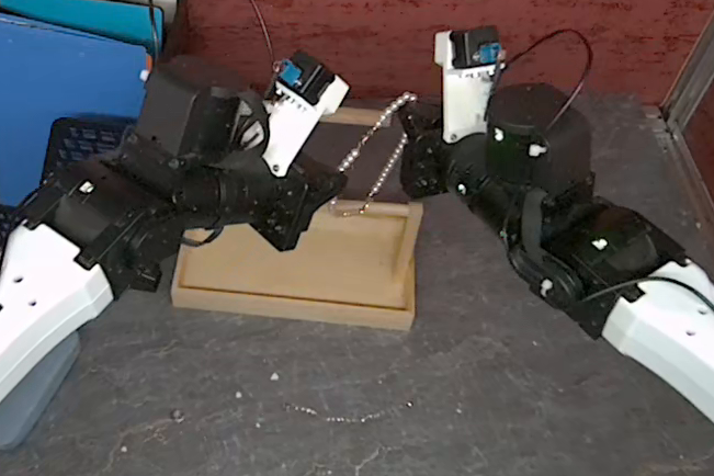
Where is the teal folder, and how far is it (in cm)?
(105, 19), 94.8 cm
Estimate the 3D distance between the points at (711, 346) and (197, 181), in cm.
34.8
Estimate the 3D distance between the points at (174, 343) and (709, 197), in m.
0.830
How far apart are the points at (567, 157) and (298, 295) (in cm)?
52.5
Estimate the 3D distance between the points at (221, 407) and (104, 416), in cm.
13.5
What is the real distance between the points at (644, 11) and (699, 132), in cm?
24.0
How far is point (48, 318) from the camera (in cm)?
47.5
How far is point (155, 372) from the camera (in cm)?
95.3
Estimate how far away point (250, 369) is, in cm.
95.9
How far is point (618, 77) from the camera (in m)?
1.229
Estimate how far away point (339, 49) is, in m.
1.184
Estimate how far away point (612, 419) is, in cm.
92.5
